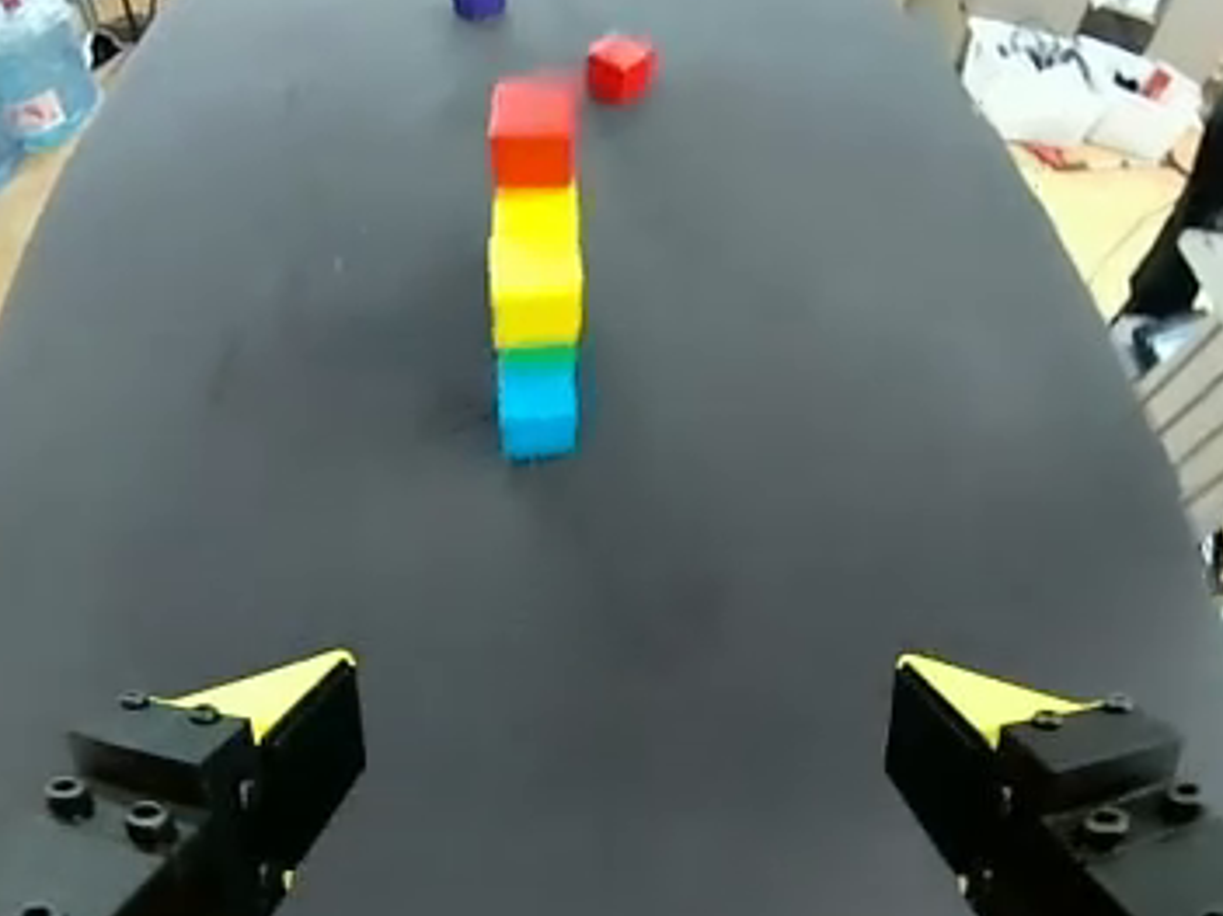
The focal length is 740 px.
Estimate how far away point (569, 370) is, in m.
0.293
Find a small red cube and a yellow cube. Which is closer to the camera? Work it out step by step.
Small red cube: at (625, 60), depth ≈ 42.8 cm
Yellow cube: at (531, 276), depth ≈ 25.1 cm
Comparison: 25.1 < 42.8
Closer to the camera: yellow cube
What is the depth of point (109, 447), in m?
0.296
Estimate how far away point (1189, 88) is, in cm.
164.2
